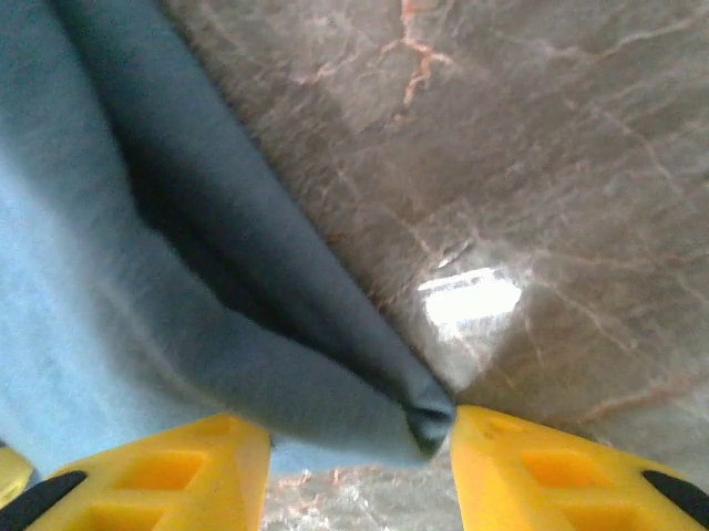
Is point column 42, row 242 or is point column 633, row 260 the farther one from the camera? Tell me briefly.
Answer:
Farther: point column 42, row 242
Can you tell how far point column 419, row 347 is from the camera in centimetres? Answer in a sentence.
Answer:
Its depth is about 8.5 centimetres.
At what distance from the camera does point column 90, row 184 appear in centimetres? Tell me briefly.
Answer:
7.4 centimetres.
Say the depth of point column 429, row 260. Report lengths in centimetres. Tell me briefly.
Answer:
Around 7.4 centimetres.
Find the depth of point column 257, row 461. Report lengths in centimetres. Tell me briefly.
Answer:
Estimated at 8.0 centimetres.
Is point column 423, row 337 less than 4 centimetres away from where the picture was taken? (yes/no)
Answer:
No
